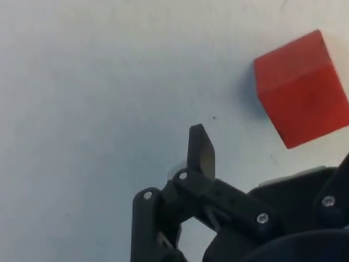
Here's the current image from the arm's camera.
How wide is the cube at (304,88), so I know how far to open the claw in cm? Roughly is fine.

5 cm wide.

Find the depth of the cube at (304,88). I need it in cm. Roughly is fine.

I'd estimate 28 cm.

